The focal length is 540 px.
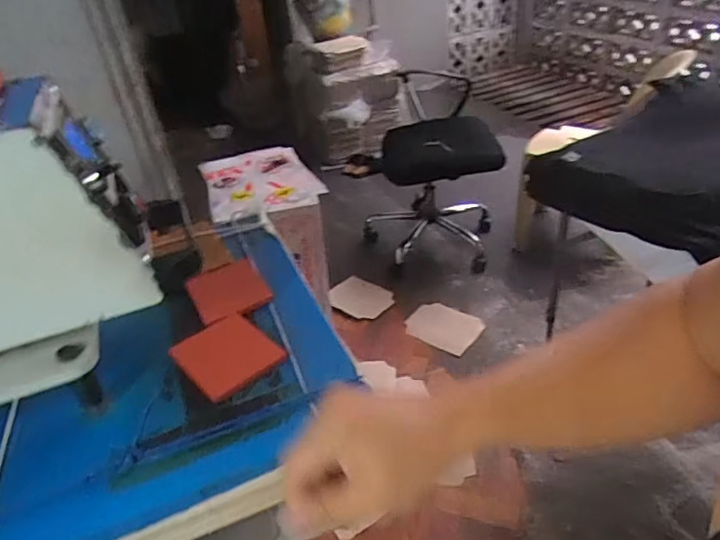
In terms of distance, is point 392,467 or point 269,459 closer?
point 392,467

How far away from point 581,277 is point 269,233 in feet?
6.644

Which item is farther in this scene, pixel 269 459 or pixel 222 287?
pixel 222 287

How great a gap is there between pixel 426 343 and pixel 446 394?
5.745 ft

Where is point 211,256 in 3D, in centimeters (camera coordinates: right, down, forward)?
(-19.2, -1.7, 69.8)

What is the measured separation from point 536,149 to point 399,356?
1.153 m

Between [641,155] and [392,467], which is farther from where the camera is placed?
[641,155]

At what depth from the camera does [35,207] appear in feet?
1.226

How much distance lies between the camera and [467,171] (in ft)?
7.469

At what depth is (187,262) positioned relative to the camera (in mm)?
459

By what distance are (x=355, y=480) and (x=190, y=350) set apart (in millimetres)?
256

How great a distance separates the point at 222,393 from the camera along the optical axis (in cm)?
48.0

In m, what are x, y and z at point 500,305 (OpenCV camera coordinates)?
(0.589, 0.150, 2.258)

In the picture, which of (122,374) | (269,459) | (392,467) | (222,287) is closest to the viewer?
(392,467)

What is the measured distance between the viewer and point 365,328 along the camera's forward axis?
2.166 metres

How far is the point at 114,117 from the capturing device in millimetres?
1621

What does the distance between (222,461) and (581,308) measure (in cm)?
196.4

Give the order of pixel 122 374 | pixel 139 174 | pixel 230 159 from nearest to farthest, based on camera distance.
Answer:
pixel 122 374
pixel 139 174
pixel 230 159

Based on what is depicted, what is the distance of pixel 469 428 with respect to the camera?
1.168 feet

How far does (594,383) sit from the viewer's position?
372mm

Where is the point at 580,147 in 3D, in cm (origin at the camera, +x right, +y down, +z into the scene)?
(55.4, -30.8, 135.8)

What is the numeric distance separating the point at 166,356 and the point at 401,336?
5.392ft

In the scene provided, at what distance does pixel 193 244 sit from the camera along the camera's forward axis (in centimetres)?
46.8
